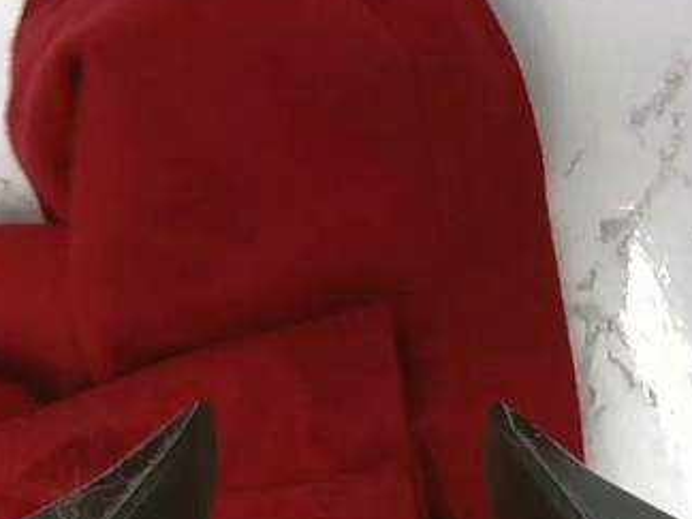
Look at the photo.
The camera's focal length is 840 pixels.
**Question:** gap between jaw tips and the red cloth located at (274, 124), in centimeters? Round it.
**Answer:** 6

